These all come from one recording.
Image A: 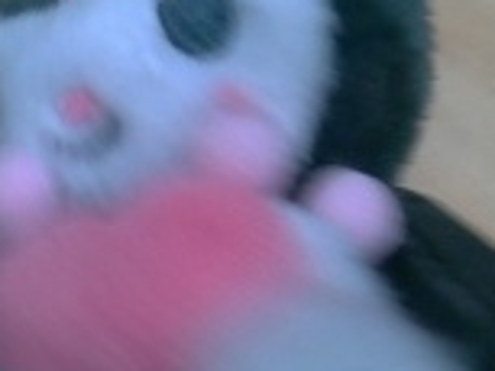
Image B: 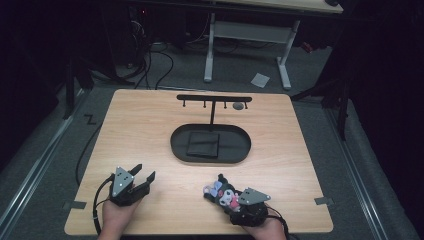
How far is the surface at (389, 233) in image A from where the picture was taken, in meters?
About 0.085 m
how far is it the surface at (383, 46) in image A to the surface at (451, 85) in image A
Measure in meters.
About 0.082 m
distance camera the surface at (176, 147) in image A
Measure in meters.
About 0.074 m
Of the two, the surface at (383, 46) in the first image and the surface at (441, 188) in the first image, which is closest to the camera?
The surface at (383, 46) in the first image
